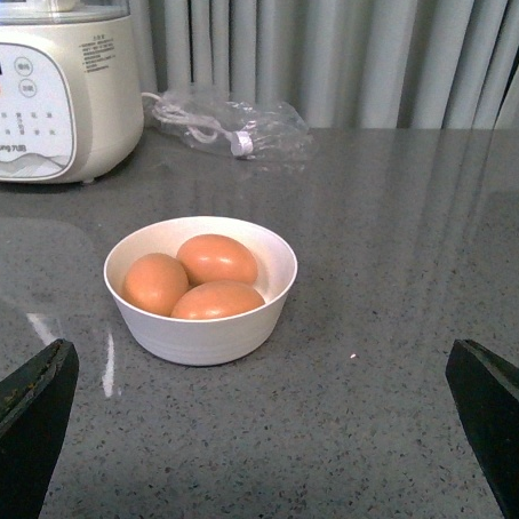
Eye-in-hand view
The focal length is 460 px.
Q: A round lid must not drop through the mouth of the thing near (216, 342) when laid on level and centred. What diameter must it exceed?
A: 10.8 cm
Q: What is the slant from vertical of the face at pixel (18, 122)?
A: 1°
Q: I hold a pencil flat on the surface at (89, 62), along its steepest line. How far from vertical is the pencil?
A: 3°
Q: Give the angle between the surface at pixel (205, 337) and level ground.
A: 75°
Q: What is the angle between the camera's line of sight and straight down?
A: 58°
